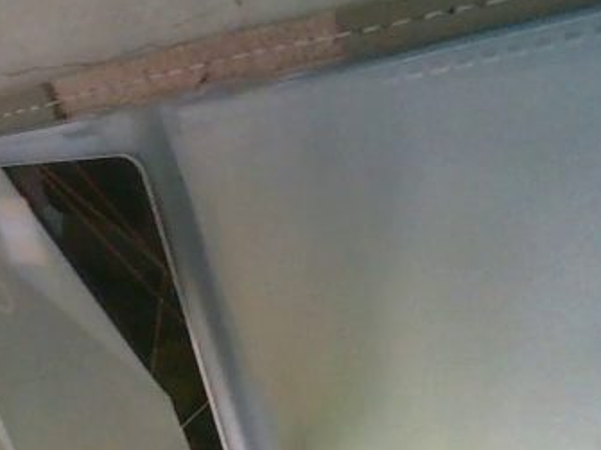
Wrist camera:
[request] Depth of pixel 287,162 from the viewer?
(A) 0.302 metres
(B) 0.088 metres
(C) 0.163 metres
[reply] B
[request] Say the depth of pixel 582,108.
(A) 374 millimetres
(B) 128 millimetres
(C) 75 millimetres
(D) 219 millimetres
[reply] C
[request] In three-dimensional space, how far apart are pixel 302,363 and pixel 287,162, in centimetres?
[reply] 2.9 centimetres.
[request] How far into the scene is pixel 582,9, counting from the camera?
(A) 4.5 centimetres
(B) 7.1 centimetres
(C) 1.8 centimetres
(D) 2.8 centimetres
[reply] B
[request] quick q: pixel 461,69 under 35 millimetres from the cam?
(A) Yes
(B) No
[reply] B
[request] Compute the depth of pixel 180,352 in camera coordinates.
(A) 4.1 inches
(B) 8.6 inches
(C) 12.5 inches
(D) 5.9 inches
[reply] A
